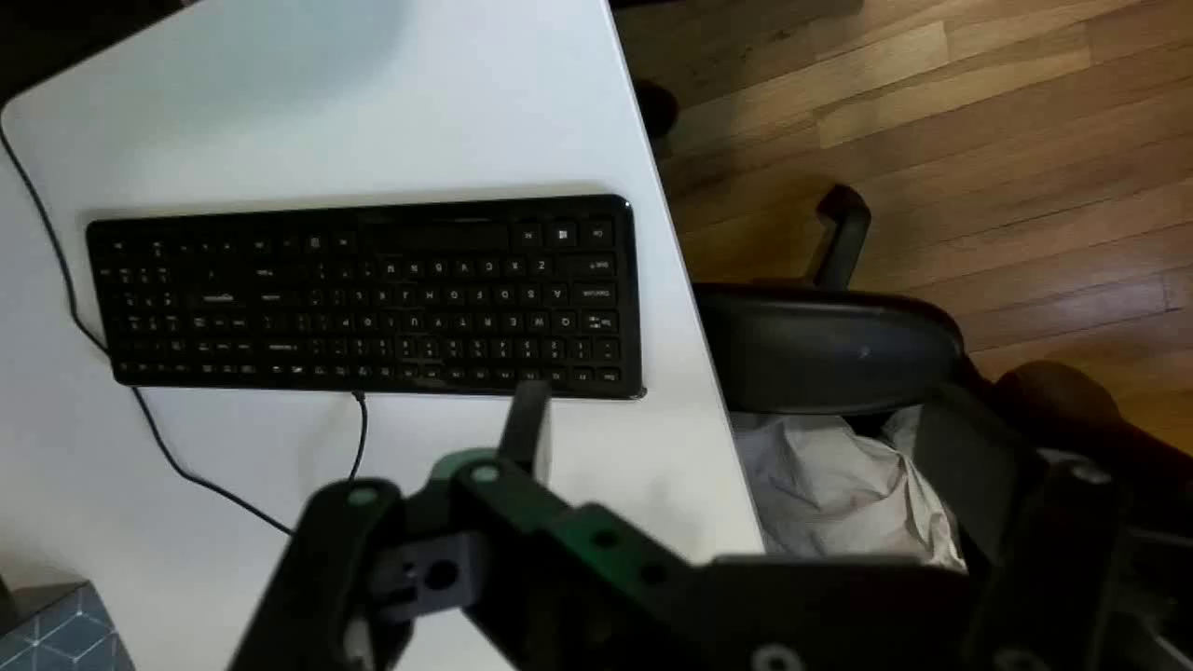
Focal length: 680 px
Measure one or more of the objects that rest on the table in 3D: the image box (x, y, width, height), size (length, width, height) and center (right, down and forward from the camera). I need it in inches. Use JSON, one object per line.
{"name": "black keyboard", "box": [87, 196, 555, 202], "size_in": [17.4, 5.4, 0.9], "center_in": [-7.3, -1.0, 20.1]}

